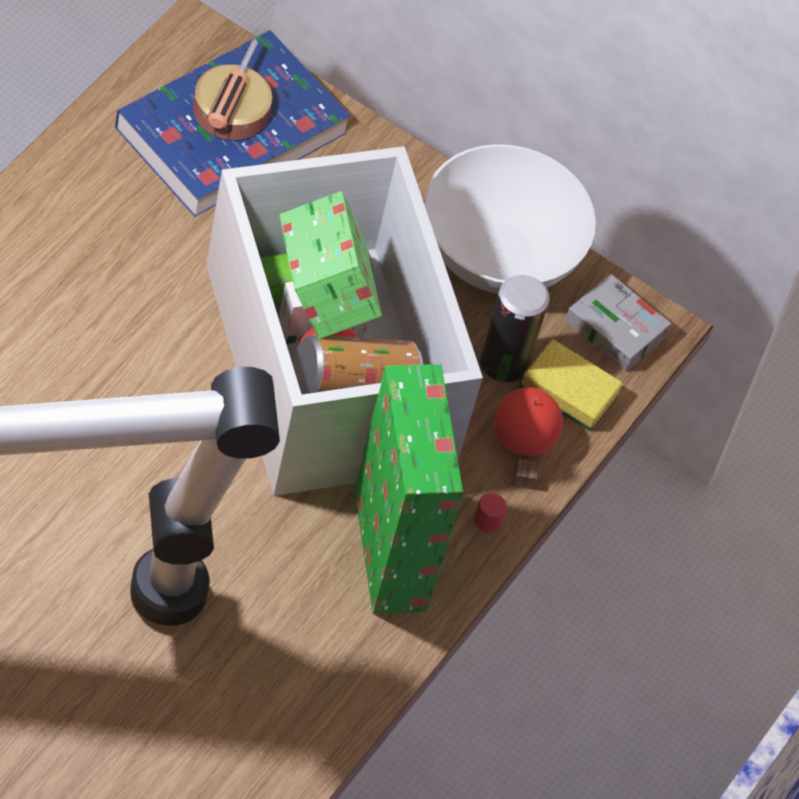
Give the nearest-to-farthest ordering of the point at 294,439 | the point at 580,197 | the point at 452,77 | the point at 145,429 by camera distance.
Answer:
the point at 145,429 < the point at 294,439 < the point at 580,197 < the point at 452,77

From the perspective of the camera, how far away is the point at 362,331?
11.845ft

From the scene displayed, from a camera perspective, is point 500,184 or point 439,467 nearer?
point 439,467

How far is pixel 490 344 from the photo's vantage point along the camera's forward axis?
3569 mm

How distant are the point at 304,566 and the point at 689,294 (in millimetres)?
843

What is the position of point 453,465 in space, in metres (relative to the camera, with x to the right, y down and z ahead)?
(0.053, 0.064, 3.259)

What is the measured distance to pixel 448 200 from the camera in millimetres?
3697

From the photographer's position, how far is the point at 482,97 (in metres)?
4.07

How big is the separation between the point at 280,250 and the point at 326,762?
0.61m

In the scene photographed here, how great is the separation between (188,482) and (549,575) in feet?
3.60

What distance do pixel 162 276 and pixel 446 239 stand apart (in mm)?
318

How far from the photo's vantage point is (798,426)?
4.41 metres

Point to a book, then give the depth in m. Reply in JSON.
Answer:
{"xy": [206, 154], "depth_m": 3.680}

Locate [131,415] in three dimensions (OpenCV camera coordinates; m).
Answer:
(-0.250, 0.014, 3.115)

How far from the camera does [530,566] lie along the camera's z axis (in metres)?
4.23

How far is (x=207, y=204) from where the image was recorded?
12.048ft

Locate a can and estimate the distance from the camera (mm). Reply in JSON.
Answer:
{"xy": [246, 109], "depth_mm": 3679}

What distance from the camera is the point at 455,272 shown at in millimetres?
3621

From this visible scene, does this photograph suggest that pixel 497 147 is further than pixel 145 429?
Yes
